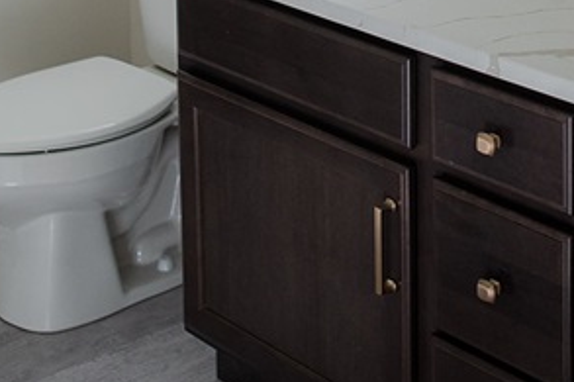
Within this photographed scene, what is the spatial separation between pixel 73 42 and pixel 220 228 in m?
1.07

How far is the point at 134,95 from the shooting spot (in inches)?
125

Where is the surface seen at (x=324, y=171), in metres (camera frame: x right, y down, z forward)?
(0.05, -0.03, 2.50)

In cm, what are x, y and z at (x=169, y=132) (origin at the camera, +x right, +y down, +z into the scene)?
(-23, -12, 334)

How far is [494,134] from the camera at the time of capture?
7.16ft

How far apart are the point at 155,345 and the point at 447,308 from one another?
3.07 ft

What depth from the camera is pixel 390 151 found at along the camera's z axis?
2.39 metres

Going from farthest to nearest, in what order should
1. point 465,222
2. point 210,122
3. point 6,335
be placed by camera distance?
point 6,335
point 210,122
point 465,222

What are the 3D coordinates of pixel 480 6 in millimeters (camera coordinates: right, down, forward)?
(267, -254, 2345)

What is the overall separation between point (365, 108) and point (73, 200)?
901 millimetres

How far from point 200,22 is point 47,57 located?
1097 mm

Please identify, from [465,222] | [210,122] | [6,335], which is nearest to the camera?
[465,222]

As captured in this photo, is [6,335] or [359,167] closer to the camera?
[359,167]

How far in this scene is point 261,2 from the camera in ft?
8.28

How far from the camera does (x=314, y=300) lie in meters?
2.64

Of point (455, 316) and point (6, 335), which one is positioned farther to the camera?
point (6, 335)

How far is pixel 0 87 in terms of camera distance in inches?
127

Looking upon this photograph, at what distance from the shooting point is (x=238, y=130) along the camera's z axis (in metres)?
2.66

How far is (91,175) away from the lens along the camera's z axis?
3.09 m

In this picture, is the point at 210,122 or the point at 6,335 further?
the point at 6,335

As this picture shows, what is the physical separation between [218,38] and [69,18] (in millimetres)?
1143

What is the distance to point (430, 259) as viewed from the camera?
2388 millimetres

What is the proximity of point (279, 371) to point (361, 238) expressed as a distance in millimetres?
380
